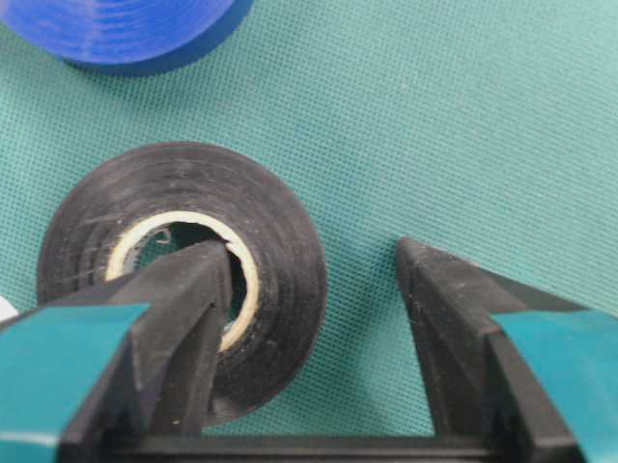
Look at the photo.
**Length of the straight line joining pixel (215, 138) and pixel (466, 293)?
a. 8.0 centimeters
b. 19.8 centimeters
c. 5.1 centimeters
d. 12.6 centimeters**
a

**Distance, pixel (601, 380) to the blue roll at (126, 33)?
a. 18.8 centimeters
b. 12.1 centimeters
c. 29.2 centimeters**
b

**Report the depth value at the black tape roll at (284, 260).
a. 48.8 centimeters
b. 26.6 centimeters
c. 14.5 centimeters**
c

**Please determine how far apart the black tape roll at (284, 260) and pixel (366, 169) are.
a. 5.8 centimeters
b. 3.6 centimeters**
b

